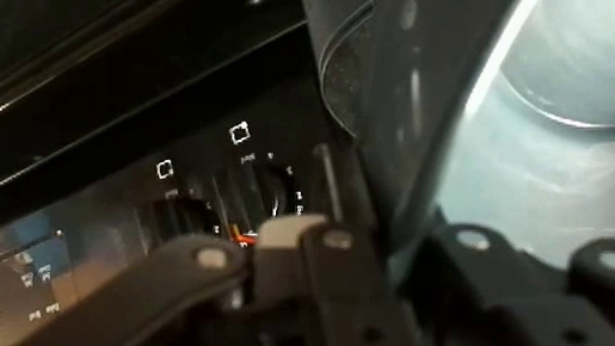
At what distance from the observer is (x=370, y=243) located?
132 millimetres

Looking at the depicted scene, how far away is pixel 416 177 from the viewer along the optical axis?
0.125 meters

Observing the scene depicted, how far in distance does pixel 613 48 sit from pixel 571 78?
12 millimetres

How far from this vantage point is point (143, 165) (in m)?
0.665

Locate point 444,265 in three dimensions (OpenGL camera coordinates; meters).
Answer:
(0.020, -0.013, -0.132)

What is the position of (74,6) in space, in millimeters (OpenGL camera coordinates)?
(-198, 142, -722)

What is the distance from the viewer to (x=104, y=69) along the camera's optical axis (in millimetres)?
783

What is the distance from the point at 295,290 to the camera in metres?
0.121

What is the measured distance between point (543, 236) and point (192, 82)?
503 mm

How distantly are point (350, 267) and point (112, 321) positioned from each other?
1.32 inches

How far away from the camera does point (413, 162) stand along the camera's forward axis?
12.6 cm

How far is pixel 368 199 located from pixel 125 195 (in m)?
0.547

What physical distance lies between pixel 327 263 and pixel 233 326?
16 millimetres

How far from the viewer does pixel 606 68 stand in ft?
0.714

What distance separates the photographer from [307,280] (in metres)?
0.119

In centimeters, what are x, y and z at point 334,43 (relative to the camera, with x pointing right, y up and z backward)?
(1.2, 6.1, -41.4)

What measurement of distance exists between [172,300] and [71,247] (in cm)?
61.5

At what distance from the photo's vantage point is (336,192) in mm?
148
